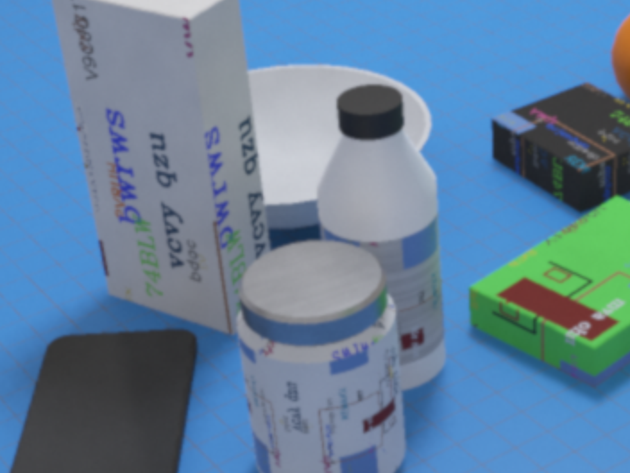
The range from the camera to the bottle at (389, 219) is 28.8 inches.
The actual distance between the bottle at (389, 219) and point (160, 260) is close to 6.2 inches.
Taking depth into account, point (167, 366) and the box at (602, 291) are 8.6 inches apart.
The depth of point (321, 280) is 27.0 inches.
The z-distance from the camera to point (9, 377) is 32.3 inches.
Along the camera's viewing axis, the box at (602, 291) is 31.3 inches out.
Point (167, 366) has a depth from the camera of 31.6 inches.
Measured from the camera, point (201, 253) is 32.2 inches away.
